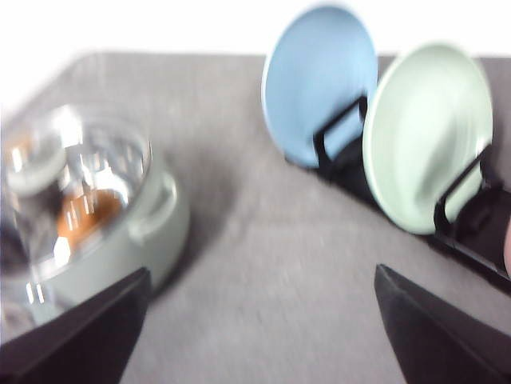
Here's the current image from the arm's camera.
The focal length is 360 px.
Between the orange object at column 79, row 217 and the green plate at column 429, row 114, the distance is 42.9 centimeters.
